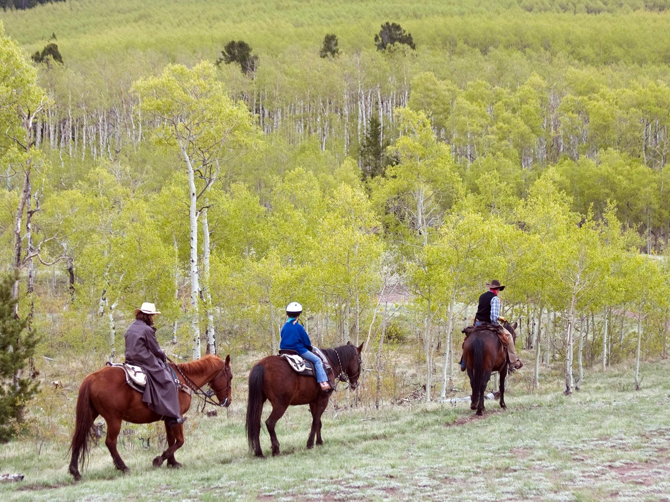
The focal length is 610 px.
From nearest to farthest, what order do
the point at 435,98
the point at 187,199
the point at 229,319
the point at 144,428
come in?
the point at 144,428 → the point at 229,319 → the point at 187,199 → the point at 435,98

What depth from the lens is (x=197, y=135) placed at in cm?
2413

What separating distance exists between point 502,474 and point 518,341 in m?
34.9

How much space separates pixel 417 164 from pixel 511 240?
459 inches

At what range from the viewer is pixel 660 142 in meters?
77.8

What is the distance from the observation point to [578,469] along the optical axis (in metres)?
9.32

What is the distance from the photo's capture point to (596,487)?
26.5 feet

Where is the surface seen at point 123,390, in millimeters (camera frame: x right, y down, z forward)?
(-3601, 2377, 10257)

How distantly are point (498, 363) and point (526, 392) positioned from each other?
10.7m

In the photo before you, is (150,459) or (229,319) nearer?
(150,459)

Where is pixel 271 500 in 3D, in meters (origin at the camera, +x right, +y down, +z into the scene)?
(-0.86, 3.37, 8.15)

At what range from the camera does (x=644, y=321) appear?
38.1 m

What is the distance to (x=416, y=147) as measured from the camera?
37822mm

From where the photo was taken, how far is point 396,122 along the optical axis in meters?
77.1

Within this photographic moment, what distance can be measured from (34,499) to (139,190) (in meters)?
45.4

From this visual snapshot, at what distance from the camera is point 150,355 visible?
10.6m

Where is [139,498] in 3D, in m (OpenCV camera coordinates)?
(-2.71, 3.42, 8.35)

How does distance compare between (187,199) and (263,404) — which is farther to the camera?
(187,199)

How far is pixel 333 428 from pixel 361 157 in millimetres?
55230

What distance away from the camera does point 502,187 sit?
4690cm

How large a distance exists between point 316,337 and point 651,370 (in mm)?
17849

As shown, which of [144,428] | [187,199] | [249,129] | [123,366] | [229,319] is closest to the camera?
[123,366]

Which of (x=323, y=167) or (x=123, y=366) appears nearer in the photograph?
(x=123, y=366)
